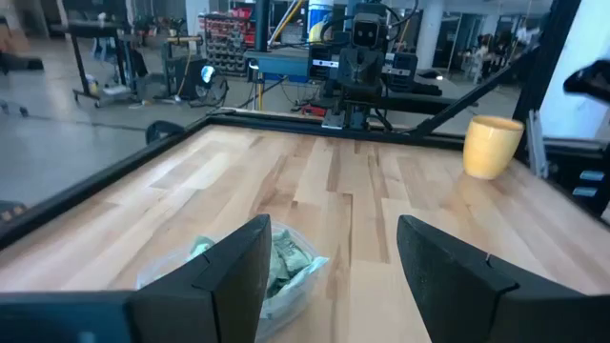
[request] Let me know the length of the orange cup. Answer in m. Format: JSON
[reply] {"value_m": 0.124}
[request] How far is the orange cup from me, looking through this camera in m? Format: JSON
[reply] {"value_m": 0.551}
